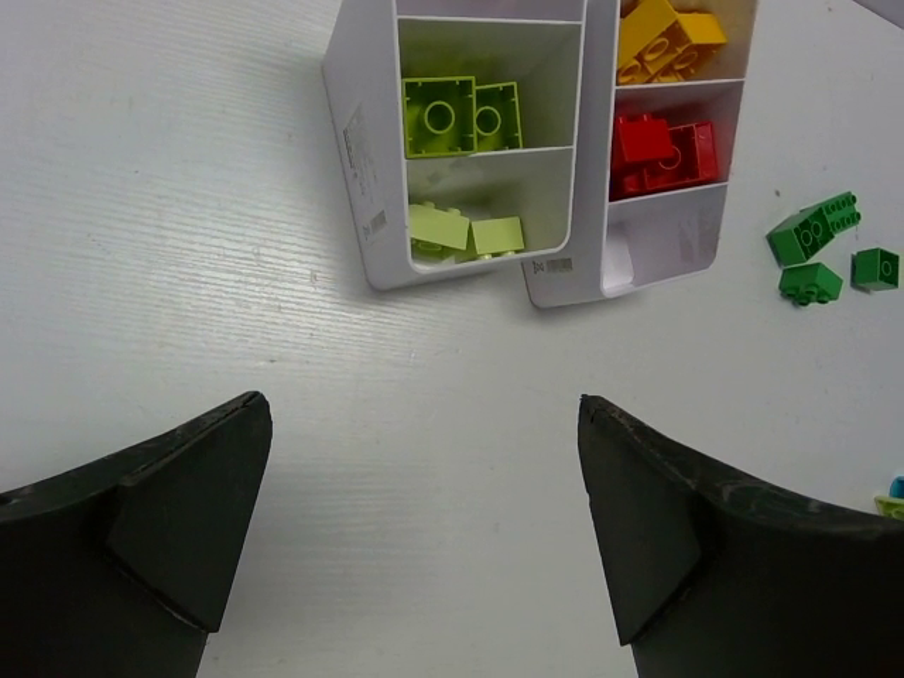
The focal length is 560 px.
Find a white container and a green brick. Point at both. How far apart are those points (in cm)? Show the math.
White container: pixel (526, 43), depth ≈ 26.0 cm
Green brick: pixel (441, 105), depth ≈ 23.8 cm
Difference in the image plane ≈ 5.6 cm
Depth difference = 26.0 - 23.8 = 2.2 cm
Distance = √(difference in the image plane² + depth difference²) = √(5.6² + 2.2²) = 6.0 cm
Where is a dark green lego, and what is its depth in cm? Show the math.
Location: (877, 267)
Opposite edges: (875, 249), (875, 290)
Apparent size = 290 - 249 = 41 px
Real size ≈ 3.7 cm
Depth = focal length · real size / apparent size = 560 · 3.7 / 41 = 50.5 cm
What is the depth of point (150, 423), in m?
0.277
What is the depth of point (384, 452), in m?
0.325
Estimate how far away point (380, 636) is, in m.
0.318
